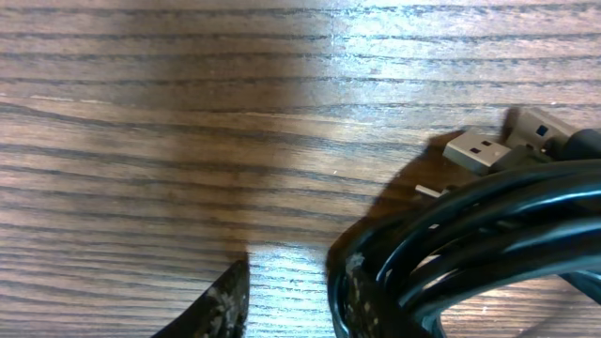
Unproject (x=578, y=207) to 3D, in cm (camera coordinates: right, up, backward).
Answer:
(6.2, -0.9, -6.8)

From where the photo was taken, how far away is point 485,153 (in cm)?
8.3

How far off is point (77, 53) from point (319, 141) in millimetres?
64

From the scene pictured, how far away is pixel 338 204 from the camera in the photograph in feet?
0.300

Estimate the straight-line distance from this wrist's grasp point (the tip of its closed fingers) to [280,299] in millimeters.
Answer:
12

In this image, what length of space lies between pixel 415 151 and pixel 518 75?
35 mm

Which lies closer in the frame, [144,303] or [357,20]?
[357,20]

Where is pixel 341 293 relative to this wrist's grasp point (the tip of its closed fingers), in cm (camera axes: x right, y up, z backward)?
(1.4, -0.5, -0.1)

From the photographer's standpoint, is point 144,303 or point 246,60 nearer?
point 246,60

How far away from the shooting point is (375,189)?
0.298 ft

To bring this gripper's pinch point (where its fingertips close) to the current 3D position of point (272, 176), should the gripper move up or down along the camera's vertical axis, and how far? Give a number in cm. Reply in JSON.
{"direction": "up", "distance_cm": 3.2}

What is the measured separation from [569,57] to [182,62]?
0.104 metres

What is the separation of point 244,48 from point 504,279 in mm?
84

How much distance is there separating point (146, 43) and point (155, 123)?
0.064ft

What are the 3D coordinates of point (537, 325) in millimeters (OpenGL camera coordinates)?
(90, -59, -115)

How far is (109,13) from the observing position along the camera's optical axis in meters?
0.071

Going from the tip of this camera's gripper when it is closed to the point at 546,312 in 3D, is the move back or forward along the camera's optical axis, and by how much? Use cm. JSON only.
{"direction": "forward", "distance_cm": 1.8}

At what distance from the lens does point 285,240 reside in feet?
0.308

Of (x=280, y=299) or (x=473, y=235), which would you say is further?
(x=280, y=299)

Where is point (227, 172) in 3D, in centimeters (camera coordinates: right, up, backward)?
(-2.1, -0.1, -8.5)

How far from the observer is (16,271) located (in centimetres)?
9.0

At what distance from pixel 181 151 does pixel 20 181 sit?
0.044 m

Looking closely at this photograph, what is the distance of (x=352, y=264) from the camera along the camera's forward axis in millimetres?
89

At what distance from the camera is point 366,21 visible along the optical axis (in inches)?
3.00

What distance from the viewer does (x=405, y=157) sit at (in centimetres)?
8.8
